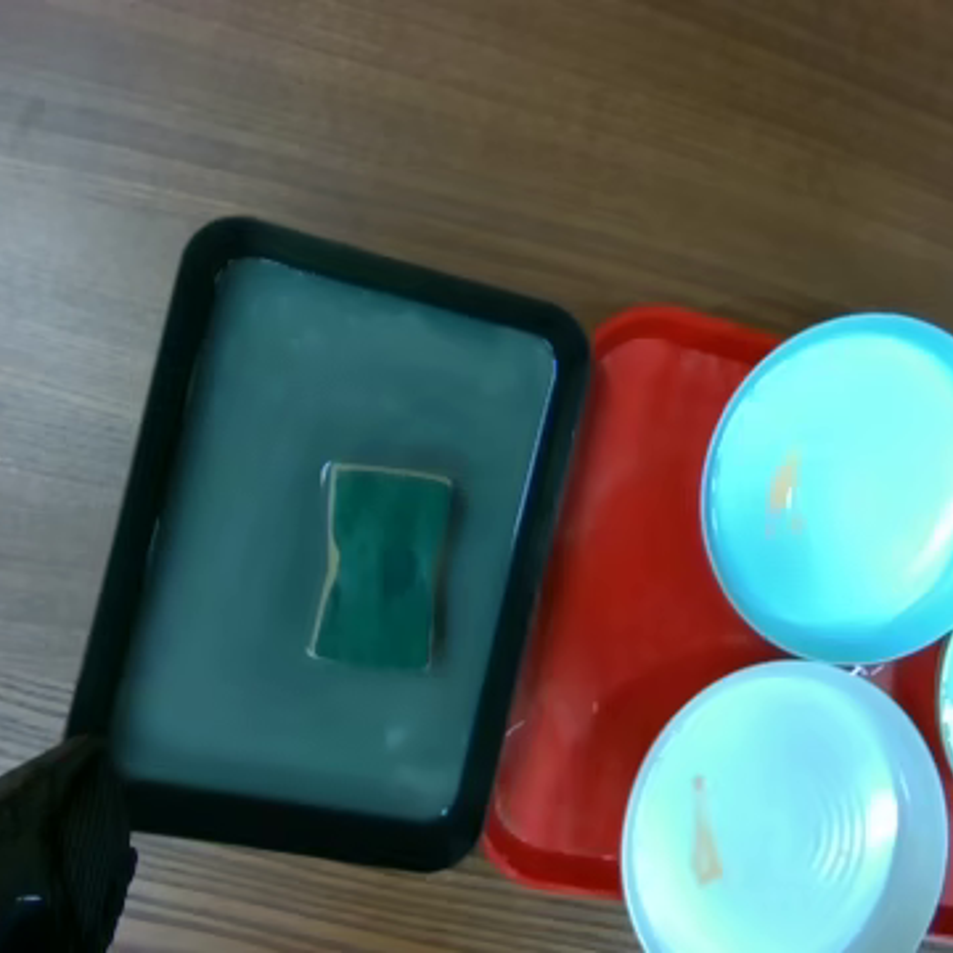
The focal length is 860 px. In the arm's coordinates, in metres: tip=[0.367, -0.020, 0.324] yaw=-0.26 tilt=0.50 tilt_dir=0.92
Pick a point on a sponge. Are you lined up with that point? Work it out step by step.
Sponge: pixel (390, 504)
Going straight down, the gripper lands at: (416, 555)
Offset right in the picture ≈ -0.012 m
Offset up in the picture ≈ 0.024 m
Picture right, in the arm's axes = (cos(yaw), sin(yaw)) = (cos(-0.26), sin(-0.26)) = (0.966, -0.257)
Picture up, in the arm's axes = (-sin(yaw), cos(yaw)) = (0.257, 0.966)
Move = offset right × picture right + offset up × picture up = -0.012 × (0.966, -0.257) + 0.024 × (0.257, 0.966) = (-0.005, 0.026) m
Goal = tip + move = (0.367, -0.020) + (-0.005, 0.026) = (0.362, 0.006) m
Length of the move = √((-0.005)² + 0.026²) = 0.026 m
Lined up (within 0.02 m)? 0.026 ≥ 0.02, so no
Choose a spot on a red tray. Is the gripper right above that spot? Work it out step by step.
Red tray: pixel (644, 636)
Going straight down, the gripper lands at: (416, 555)
Offset right in the picture ≈ 0.119 m
Offset up in the picture ≈ -0.045 m
Picture right, in the arm's axes = (cos(yaw), sin(yaw)) = (cos(-0.26), sin(-0.26)) = (0.966, -0.257)
Picture up, in the arm's axes = (-sin(yaw), cos(yaw)) = (0.257, 0.966)
Move = offset right × picture right + offset up × picture up = 0.119 × (0.966, -0.257) + (-0.045) × (0.257, 0.966) = (0.103, -0.074) m
Goal = tip + move = (0.367, -0.020) + (0.103, -0.074) = (0.470, -0.094) m
Length of the move = √(0.103² + (-0.074)²) = 0.127 m
Lined up (within 0.02 m)? 0.127 ≥ 0.02, so no
